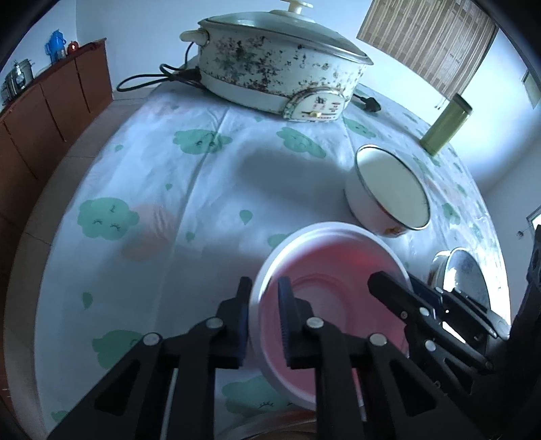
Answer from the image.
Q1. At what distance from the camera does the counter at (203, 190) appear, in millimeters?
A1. approximately 179 mm

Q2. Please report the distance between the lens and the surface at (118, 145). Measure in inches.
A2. approximately 7.1 in

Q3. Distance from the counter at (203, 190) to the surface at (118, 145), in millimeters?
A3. approximately 131 mm

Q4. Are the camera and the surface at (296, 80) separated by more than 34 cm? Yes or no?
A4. no

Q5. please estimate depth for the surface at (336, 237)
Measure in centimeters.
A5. approximately 13.1 cm

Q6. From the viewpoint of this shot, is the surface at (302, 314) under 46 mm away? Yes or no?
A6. no

